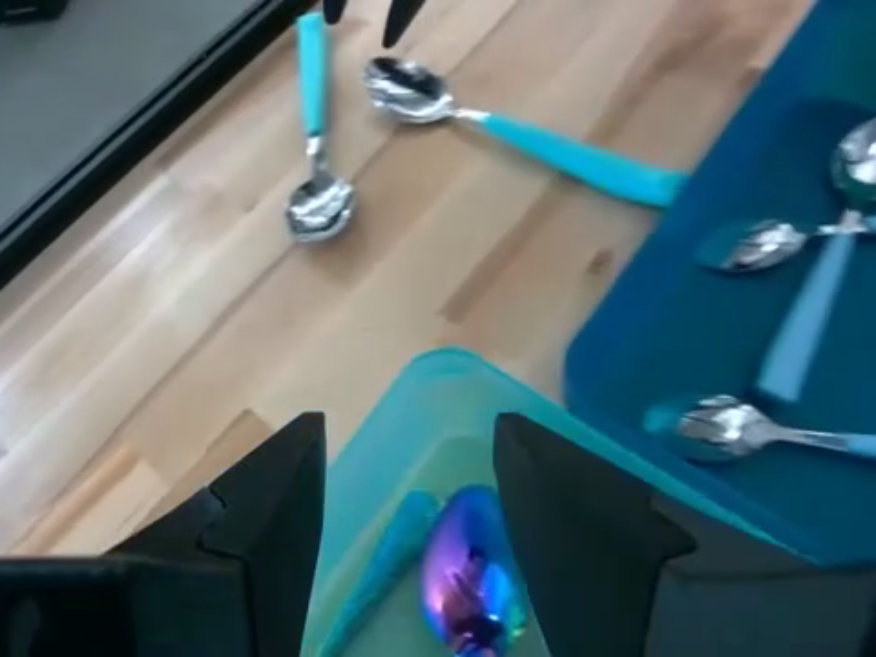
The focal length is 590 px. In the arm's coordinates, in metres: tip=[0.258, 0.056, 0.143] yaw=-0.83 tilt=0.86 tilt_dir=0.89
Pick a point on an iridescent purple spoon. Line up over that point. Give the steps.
Iridescent purple spoon: pixel (471, 575)
Where the gripper would land: (444, 549)
Gap right in the image ~ 0.009 m
Gap up in the image ~ -0.010 m
Image right, in the arm's axes = (cos(yaw), sin(yaw)) = (cos(-0.83), sin(-0.83)) = (0.675, -0.738)
Image up, in the arm's axes = (-sin(yaw), cos(yaw)) = (0.738, 0.675)
Move = gap right * image right + gap up * image up = 0.009 * (0.675, -0.738) + (-0.010) * (0.738, 0.675) = (-0.001, -0.013) m
Target = tip + move = (0.258, 0.056) + (-0.001, -0.013) = (0.257, 0.043) m
Length of the move = sqrt((-0.001)**2 + (-0.013)**2) = 0.013 m
Lined up to begin with (within 0.02 m)? 0.013 < 0.02, so yes
